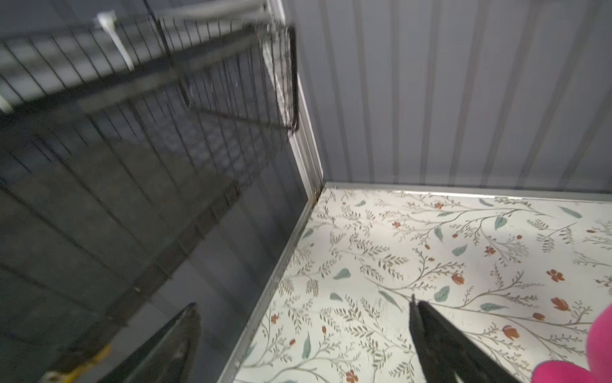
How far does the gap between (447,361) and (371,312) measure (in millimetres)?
279

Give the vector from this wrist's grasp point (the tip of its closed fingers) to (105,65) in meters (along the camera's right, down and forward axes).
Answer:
(-0.175, -0.154, 0.093)

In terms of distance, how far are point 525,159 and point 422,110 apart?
20.2 centimetres

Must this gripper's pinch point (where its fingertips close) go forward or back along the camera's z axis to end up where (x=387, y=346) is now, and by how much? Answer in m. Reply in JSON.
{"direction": "forward", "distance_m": 0.192}

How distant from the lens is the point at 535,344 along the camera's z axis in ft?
0.819

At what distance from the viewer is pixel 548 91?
323 millimetres

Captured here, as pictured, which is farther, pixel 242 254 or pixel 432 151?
pixel 432 151

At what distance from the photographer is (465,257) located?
341 mm

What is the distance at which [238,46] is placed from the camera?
351 millimetres

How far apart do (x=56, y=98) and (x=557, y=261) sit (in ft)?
1.929

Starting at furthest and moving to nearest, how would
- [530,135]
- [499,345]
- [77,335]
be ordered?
1. [530,135]
2. [499,345]
3. [77,335]

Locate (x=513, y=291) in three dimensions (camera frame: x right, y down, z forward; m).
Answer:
(0.283, 0.128, 0.292)

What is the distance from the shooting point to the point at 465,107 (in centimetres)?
37.6

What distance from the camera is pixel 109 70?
0.621ft

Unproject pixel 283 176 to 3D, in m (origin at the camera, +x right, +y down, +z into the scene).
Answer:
(-0.051, -0.034, 0.493)

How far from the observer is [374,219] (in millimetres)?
445

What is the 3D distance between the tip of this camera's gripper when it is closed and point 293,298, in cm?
30.0

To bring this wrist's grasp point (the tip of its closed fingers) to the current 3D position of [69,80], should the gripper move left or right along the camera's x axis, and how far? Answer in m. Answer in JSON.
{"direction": "left", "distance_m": 0.186}

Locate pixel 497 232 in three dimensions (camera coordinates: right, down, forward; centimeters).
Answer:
(31.8, 6.3, 35.6)

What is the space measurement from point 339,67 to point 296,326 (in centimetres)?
43.5

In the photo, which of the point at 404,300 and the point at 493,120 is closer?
the point at 404,300

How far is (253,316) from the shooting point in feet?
1.285

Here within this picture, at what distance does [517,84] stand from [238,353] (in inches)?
22.97

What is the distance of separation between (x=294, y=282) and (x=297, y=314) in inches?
2.14

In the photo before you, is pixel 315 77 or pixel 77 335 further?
pixel 315 77

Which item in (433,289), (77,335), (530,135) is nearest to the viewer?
(77,335)

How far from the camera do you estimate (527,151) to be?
1.252ft
